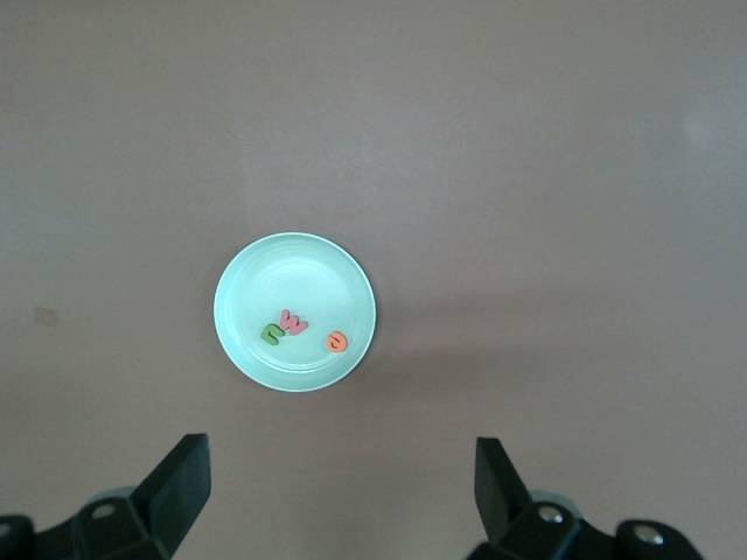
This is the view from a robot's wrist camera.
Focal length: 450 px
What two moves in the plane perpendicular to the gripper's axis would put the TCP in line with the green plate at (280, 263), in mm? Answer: The gripper should go 105 mm left and 36 mm up.
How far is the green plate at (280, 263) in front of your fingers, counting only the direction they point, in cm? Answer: Around 41.1 cm to go.
